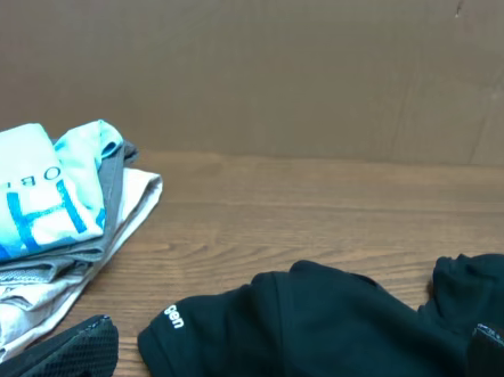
Q1. If this photo were printed as a transparency, would the white logo at (x=171, y=311) appear on the left or right when viewed face-down? Answer in JSON.
A1. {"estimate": "right"}

Q2. To get farther from the white logo at (x=171, y=311), which way should the gripper slide sideways in the camera's view, right or left? Answer in JSON.
A2. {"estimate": "right"}

